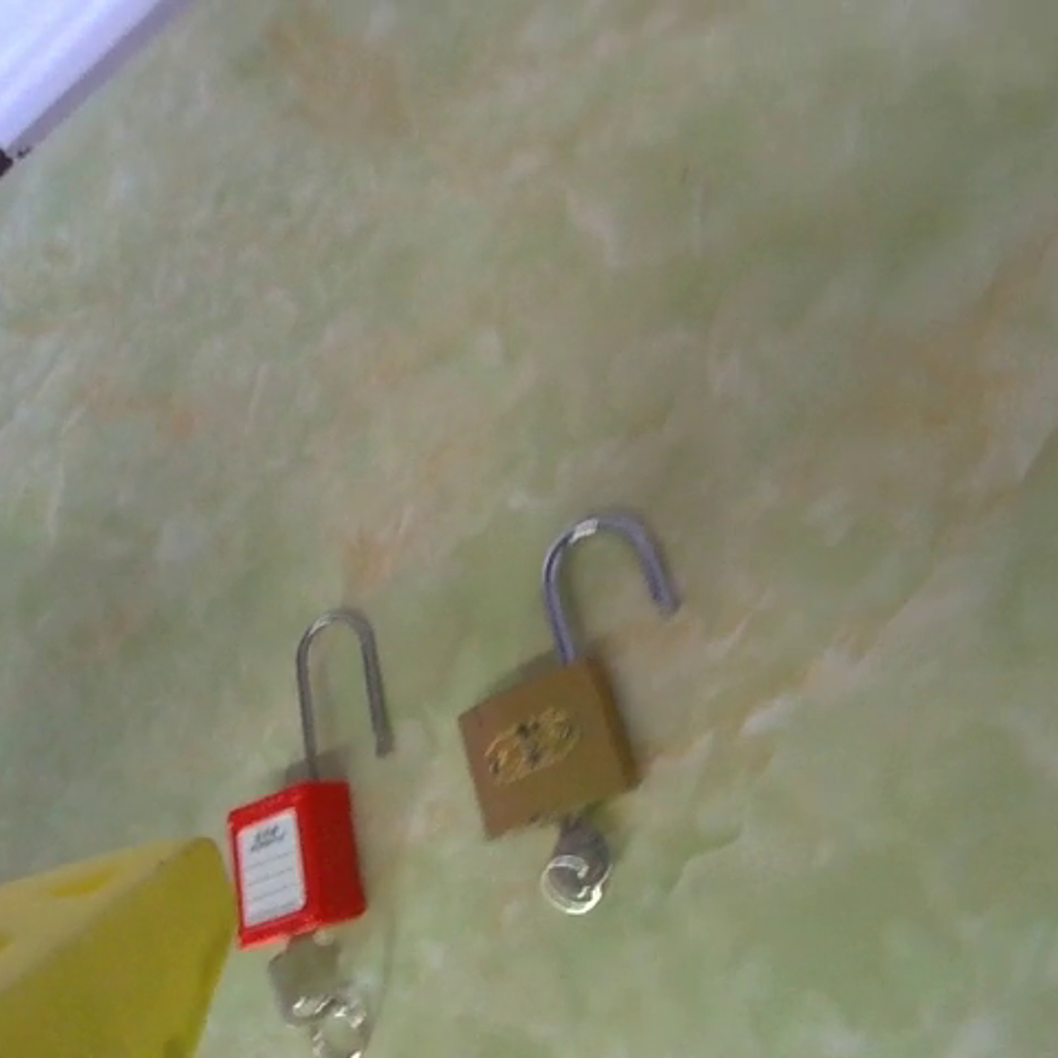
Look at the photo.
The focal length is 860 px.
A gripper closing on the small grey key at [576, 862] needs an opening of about 17mm.
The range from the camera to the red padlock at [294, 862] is 273mm.
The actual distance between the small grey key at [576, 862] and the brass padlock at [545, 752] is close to 33mm.
